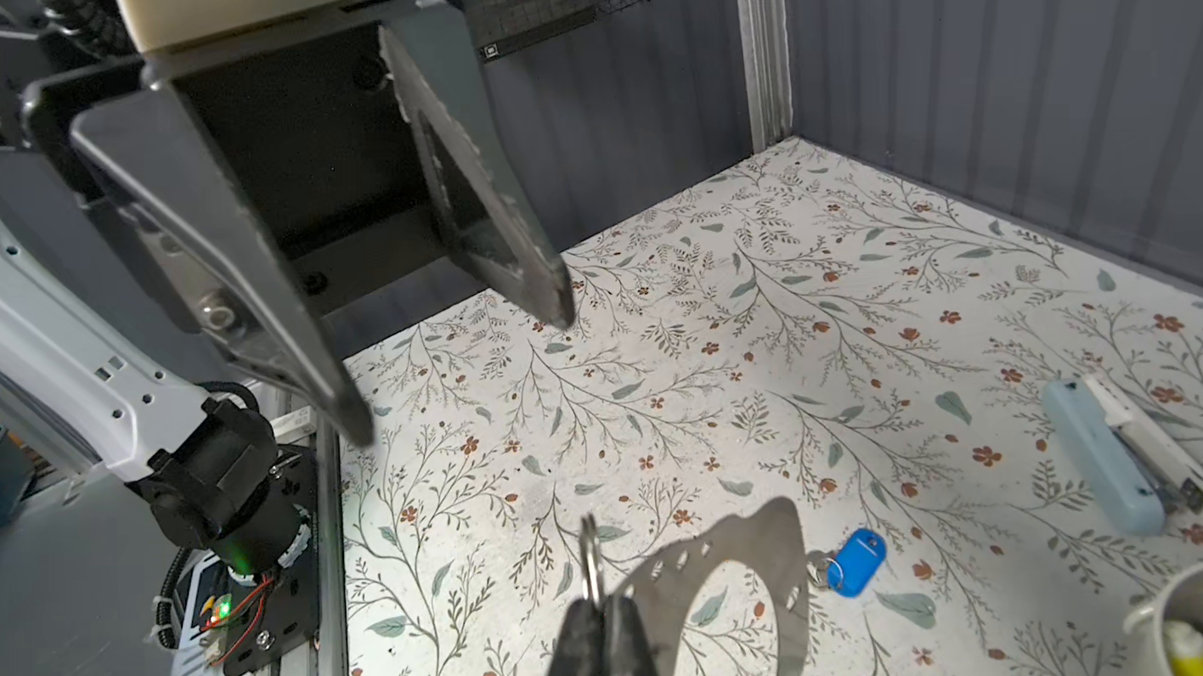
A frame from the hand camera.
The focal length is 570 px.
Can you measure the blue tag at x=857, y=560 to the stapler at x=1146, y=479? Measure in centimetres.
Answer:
~17.4 cm
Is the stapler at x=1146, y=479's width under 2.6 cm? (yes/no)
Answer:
No
